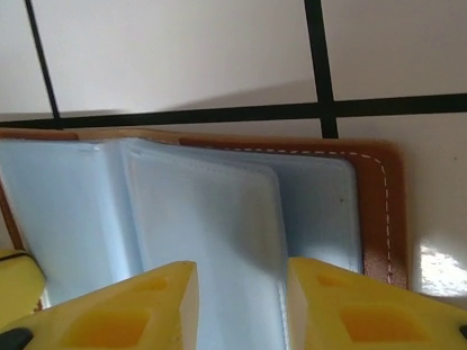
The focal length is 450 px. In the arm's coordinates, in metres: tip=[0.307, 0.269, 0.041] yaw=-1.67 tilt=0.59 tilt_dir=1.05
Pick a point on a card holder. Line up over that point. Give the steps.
Card holder: at (208, 214)
Spot straight below the gripper: (263, 261)
Error right in the picture ≈ -0.015 m
Error up in the picture ≈ 0.008 m
Picture right, in the arm's axes = (cos(yaw), sin(yaw)) = (cos(-1.67), sin(-1.67)) = (-0.099, -0.995)
Picture up, in the arm's axes = (-sin(yaw), cos(yaw)) = (0.995, -0.099)
Move = error right * picture right + error up * picture up = -0.015 * (-0.099, -0.995) + 0.008 * (0.995, -0.099) = (0.009, 0.014) m
New position = tip + move = (0.307, 0.269) + (0.009, 0.014) = (0.316, 0.283) m
Distance to move = sqrt(0.009^2 + 0.014^2) = 0.017 m
Lined up before the move (within 0.02 m)? 0.017 < 0.02, so yes
